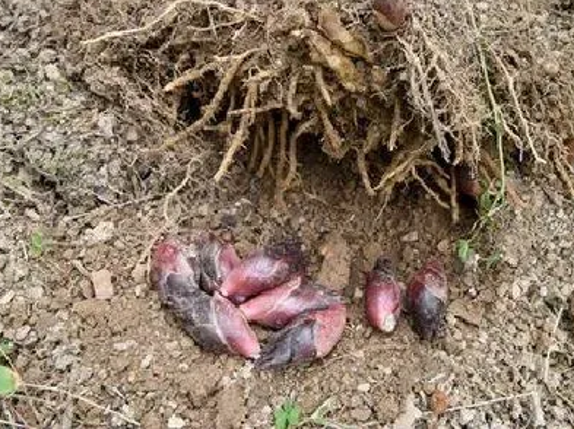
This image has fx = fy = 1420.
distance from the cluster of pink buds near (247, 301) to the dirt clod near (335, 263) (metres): 0.085
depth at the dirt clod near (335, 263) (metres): 1.099
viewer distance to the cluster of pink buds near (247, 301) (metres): 1.049
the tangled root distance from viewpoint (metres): 1.015
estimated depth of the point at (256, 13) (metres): 1.045
